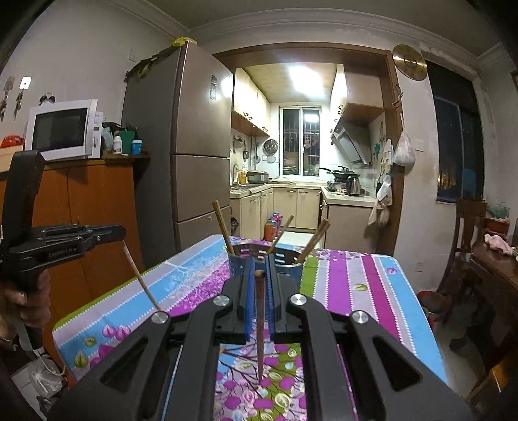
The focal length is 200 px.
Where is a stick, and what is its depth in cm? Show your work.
Pixel: (214, 203)
Edges: (214, 201), (231, 254)
Apparent span = sqrt((231 - 214)^2 + (254 - 201)^2) = 56 px
Physical span ≈ 10.9 cm
Depth = focal length * physical span / apparent span = 200 * 10.9 / 56 = 38.9 cm
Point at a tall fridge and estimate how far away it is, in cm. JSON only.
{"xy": [178, 107], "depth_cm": 84.2}
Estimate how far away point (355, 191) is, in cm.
192.8
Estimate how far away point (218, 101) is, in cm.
115.4
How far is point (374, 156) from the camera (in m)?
1.887
